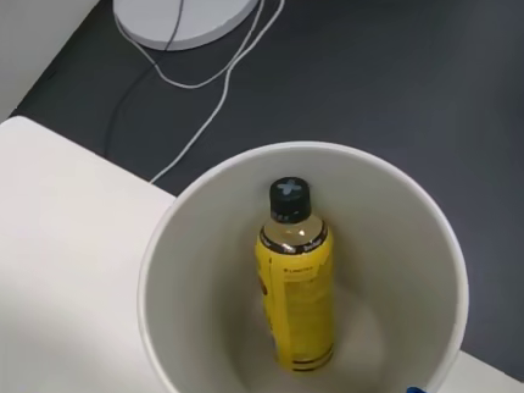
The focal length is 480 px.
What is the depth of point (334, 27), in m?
1.571
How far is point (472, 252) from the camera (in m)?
1.208
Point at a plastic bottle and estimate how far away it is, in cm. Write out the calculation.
Position in the image: (291, 291)
Endpoints: (259, 275), (333, 273)
Size in the image = sqrt((333 - 259)**2 + (275 - 273)**2) = 74 px
True size ~ 6.1 cm
Depth = focal length * true size / size in the image = 480 * 6.1 / 74 = 39.6 cm
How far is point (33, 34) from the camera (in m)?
1.665
